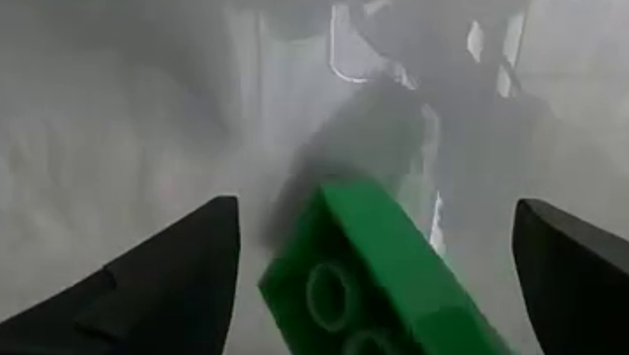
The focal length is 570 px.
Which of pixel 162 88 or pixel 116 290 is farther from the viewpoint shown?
pixel 162 88

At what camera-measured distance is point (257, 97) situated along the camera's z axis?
115 millimetres

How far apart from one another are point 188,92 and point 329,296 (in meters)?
0.050

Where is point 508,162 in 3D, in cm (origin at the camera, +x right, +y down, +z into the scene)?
(4.5, -0.4, 12.9)

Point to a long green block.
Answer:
(397, 318)

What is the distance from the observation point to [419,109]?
0.119 metres

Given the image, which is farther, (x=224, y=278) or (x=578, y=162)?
(x=578, y=162)

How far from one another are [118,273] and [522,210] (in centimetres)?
7.3

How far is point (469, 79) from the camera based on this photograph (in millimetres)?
116

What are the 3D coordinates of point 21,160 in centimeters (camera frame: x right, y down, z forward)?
(-6.2, -0.4, 12.0)

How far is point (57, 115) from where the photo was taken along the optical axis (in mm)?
114

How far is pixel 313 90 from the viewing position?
115 mm

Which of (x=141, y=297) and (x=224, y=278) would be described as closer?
(x=141, y=297)

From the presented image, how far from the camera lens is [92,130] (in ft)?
0.383

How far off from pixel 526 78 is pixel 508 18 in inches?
0.58

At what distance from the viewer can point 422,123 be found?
122 millimetres

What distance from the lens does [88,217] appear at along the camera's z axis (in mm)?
130

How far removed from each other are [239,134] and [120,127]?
25 millimetres
